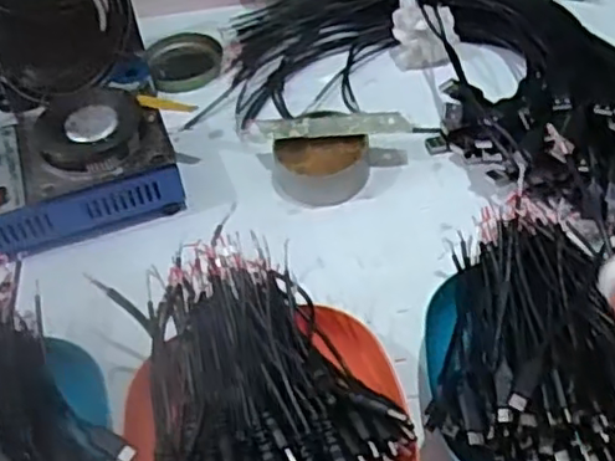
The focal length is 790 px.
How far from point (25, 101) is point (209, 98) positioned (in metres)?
0.135

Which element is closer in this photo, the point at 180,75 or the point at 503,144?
the point at 503,144

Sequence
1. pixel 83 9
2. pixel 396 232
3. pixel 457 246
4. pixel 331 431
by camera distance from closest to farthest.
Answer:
pixel 331 431 < pixel 457 246 < pixel 396 232 < pixel 83 9

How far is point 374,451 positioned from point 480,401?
0.178 feet

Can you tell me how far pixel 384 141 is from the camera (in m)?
0.556

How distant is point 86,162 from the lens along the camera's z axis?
0.513 metres

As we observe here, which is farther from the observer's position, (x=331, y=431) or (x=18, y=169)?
(x=18, y=169)

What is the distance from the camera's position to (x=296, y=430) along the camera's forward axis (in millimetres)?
357

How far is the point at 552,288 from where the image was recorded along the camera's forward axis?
1.322ft

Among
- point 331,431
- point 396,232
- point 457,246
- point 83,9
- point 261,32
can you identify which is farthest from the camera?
point 261,32

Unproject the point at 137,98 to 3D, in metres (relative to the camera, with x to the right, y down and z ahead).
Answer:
(-0.114, -0.088, 0.528)

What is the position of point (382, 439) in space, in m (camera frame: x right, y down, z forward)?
(0.034, 0.095, 0.357)

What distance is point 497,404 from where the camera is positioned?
354 millimetres

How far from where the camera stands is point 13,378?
1.290 ft

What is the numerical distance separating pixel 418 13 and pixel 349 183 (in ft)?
0.508

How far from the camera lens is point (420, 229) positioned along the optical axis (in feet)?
1.647

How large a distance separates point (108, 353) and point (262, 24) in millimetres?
321

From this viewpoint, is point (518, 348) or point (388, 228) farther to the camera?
point (388, 228)

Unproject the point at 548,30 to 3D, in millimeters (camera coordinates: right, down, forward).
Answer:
(176, -146, 570)

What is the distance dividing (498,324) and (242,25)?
373mm

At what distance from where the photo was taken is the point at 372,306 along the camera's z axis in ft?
1.531

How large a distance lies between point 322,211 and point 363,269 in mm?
56

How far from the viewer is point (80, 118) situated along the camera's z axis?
51.4cm
